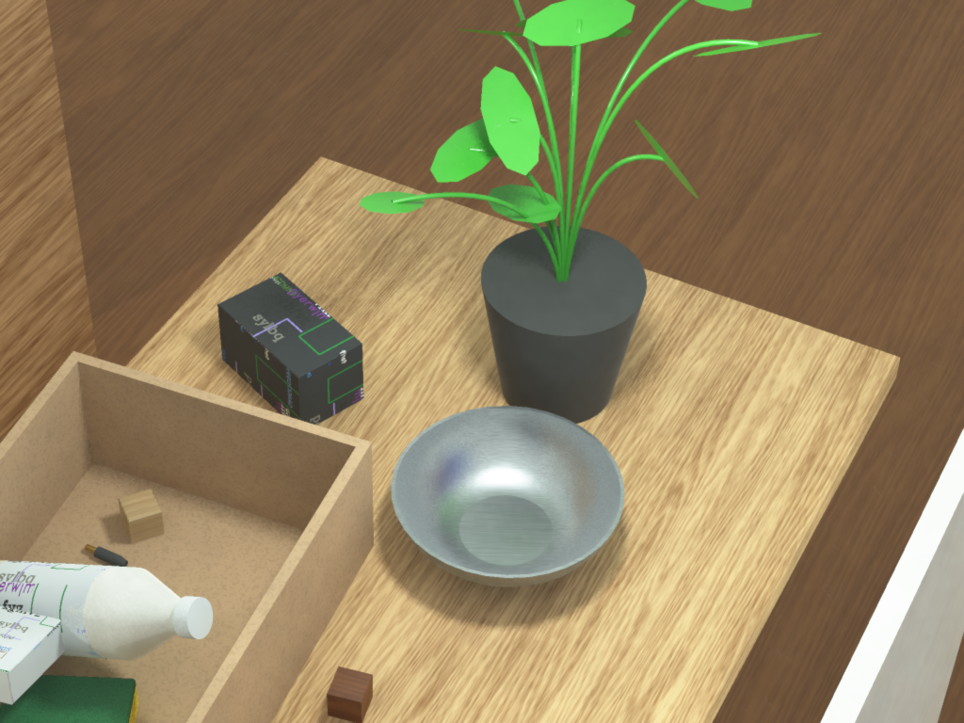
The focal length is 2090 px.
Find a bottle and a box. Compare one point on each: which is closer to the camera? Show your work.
Bottle: at (104, 607), depth ≈ 149.1 cm
Box: at (291, 350), depth ≈ 174.8 cm
Compare the depths: 149.1 < 174.8
Answer: bottle
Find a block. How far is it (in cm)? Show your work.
Location: (349, 695)
Opposite edges: (328, 689), (371, 700)
Size in pixels = √((371 − 328)² + (700 − 689)²) = 44 px
Actual size ≈ 3.2 cm
Depth = focal length × actual size ÷ size in pixels = 2090 × 3.2 ÷ 44 = 152.0 cm
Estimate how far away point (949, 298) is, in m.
3.332
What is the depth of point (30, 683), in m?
1.484
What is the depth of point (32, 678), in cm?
148.5
